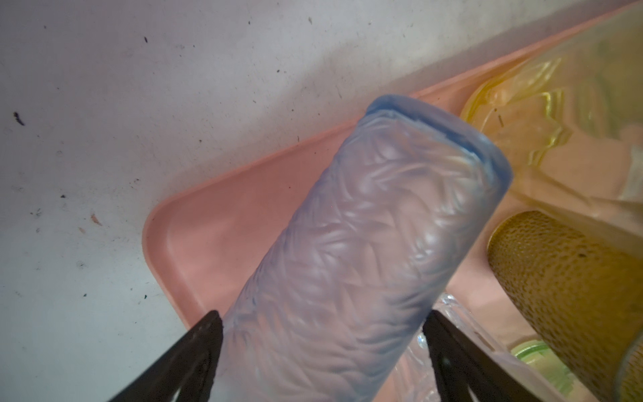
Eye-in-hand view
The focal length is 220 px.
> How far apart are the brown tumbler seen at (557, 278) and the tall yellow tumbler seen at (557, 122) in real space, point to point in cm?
8.7 centimeters
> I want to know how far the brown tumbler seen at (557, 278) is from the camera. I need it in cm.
9.9 centimeters
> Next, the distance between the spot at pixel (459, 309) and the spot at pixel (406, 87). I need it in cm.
14.7 centimeters
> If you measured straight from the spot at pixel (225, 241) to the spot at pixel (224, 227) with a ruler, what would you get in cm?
0.9 centimeters
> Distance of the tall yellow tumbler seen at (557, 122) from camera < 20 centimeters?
yes
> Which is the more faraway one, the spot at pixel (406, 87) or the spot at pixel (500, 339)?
the spot at pixel (500, 339)
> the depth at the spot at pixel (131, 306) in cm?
16.1 centimeters
